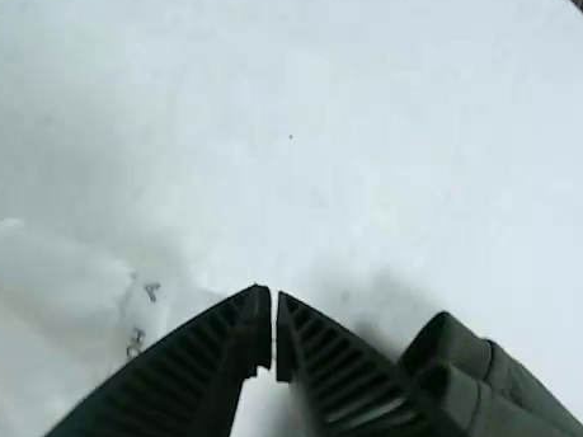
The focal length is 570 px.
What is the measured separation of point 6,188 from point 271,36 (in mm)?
105

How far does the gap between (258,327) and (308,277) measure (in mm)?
75

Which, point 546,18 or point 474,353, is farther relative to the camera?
point 546,18

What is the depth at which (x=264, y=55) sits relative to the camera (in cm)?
20.9

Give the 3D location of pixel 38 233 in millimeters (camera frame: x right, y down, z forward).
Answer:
(-72, 4, 165)

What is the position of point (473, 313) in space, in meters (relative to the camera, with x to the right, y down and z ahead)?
(0.073, 0.038, 0.229)

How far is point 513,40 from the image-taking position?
26.8 cm

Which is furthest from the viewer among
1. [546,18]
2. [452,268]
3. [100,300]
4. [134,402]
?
[546,18]

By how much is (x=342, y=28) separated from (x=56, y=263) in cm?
13.8

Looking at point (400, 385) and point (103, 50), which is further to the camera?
point (103, 50)

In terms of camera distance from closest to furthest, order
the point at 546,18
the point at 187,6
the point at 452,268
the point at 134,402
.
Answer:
the point at 134,402, the point at 187,6, the point at 452,268, the point at 546,18

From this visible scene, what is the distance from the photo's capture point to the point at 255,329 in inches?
4.90

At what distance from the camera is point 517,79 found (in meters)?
0.264

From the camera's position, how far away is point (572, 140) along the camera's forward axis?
0.896 ft

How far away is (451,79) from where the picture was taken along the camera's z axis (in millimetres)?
246

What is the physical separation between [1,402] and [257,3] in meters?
0.154

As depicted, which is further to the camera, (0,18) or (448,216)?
(448,216)

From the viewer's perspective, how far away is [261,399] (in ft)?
0.604

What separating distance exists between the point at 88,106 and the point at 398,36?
0.421 ft

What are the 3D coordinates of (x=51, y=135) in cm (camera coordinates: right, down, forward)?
(-7.1, -2.5, 17.2)

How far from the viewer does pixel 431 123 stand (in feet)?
0.777

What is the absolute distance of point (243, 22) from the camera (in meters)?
0.207

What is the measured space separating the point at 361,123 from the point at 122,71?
0.089m
